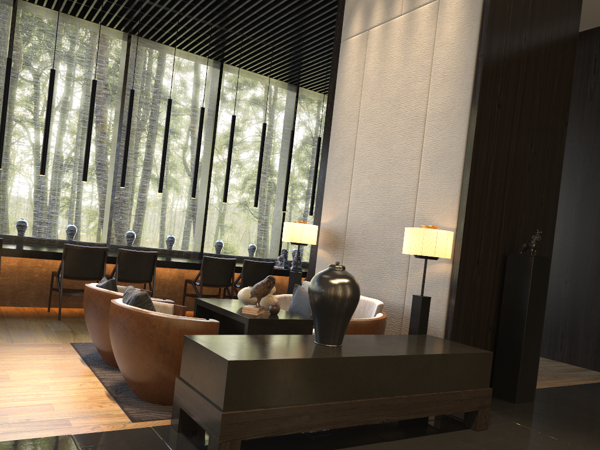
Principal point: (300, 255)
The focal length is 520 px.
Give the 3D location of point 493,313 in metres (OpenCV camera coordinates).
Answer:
(1.64, 0.49, 4.40)

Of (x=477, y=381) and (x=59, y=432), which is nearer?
(x=59, y=432)

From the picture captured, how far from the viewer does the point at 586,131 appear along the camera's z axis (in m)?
6.43

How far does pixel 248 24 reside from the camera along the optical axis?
689 cm

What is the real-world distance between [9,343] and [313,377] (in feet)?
9.97

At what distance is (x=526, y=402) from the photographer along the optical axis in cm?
426

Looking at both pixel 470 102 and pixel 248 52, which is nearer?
pixel 470 102

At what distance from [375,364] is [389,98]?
304 cm

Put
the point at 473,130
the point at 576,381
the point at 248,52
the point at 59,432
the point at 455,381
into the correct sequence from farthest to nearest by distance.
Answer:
the point at 248,52 → the point at 576,381 → the point at 473,130 → the point at 455,381 → the point at 59,432

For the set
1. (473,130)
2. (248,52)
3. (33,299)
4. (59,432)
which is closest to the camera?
(59,432)

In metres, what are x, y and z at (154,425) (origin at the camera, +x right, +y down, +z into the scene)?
(-0.81, 0.94, 2.88)

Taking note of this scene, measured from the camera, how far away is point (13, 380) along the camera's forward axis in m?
3.39

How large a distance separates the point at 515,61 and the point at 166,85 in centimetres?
555

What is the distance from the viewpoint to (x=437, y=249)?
3.91m

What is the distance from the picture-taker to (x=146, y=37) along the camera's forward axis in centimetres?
782

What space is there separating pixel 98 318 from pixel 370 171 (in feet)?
9.42

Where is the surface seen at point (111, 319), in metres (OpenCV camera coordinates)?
(-1.18, 0.40, 3.25)

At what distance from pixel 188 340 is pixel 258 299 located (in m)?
1.23

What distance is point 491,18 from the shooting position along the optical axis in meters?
4.11

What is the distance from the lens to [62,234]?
19371 mm

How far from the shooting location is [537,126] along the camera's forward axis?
4533mm

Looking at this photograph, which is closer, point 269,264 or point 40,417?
point 40,417

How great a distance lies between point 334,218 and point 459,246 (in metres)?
1.73
